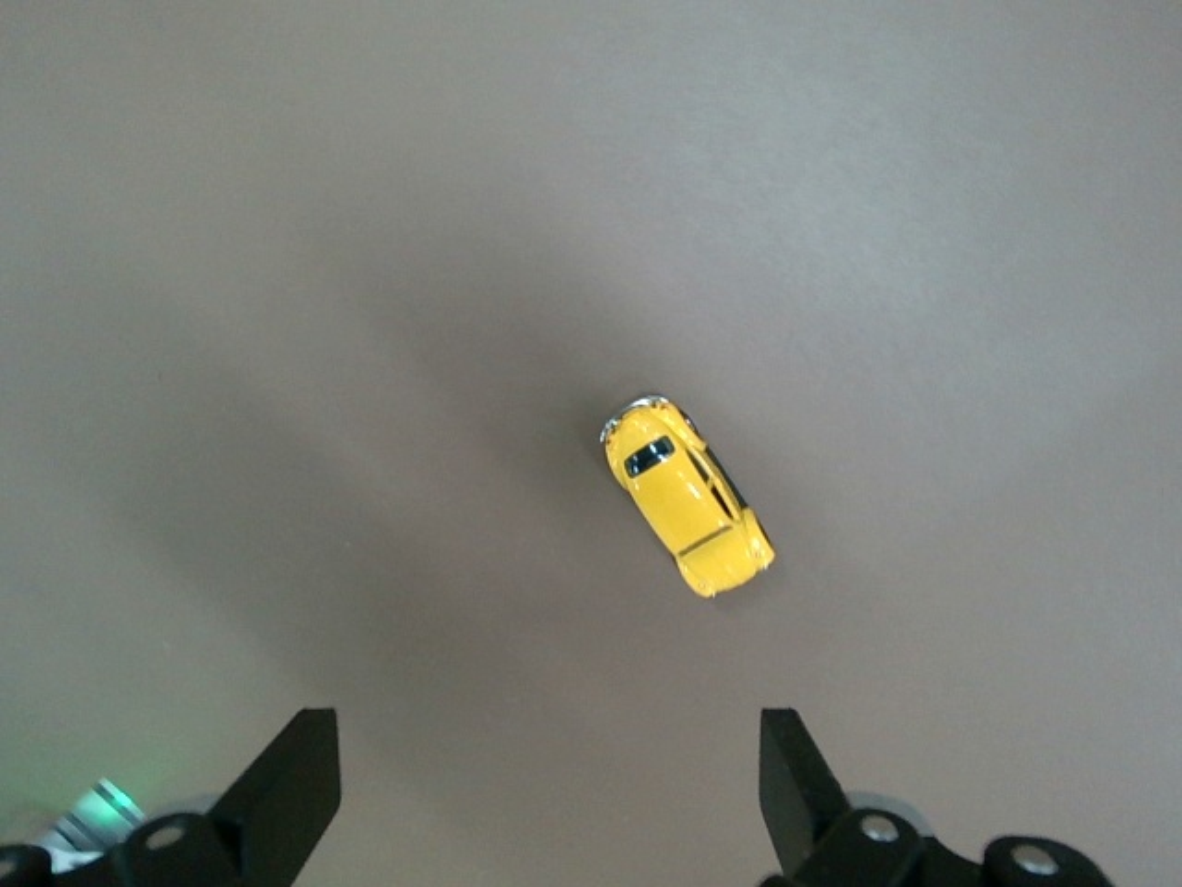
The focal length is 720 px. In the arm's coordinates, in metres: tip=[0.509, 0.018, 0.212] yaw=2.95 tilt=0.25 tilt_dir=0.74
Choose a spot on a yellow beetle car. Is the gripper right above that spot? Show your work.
Yellow beetle car: pixel (684, 492)
Going straight down, the gripper lands at: (635, 467)
Offset right in the image ≈ 0.023 m
Offset up in the image ≈ -0.011 m
Image right, in the arm's axes = (cos(yaw), sin(yaw)) = (cos(2.95), sin(2.95)) = (-0.982, 0.190)
Image up, in the arm's axes = (-sin(yaw), cos(yaw)) = (-0.190, -0.982)
Move = offset right · image right + offset up · image up = 0.023 · (-0.982, 0.190) + (-0.011) · (-0.190, -0.982) = (-0.020, 0.015) m
New position = tip + move = (0.509, 0.018) + (-0.020, 0.015) = (0.489, 0.033) m
Distance to move = √((-0.020)² + 0.015²) = 0.025 m
Lined up (within 0.02 m)? 0.025 ≥ 0.02, so no
